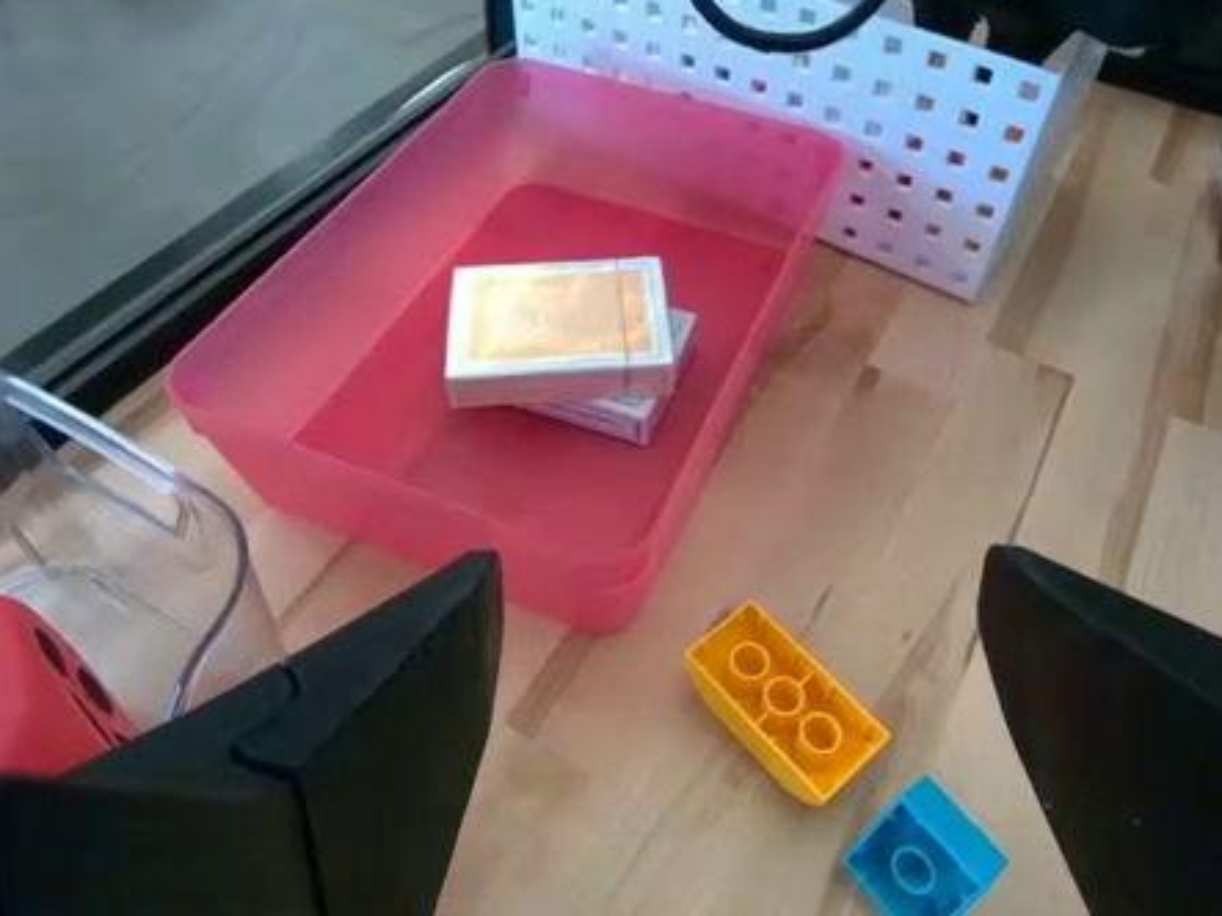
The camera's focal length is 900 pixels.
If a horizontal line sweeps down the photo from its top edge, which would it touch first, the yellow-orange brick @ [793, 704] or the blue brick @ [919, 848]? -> The yellow-orange brick.
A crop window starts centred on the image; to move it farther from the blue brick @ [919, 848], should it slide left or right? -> Left.
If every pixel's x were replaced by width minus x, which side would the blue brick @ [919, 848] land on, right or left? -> Left.
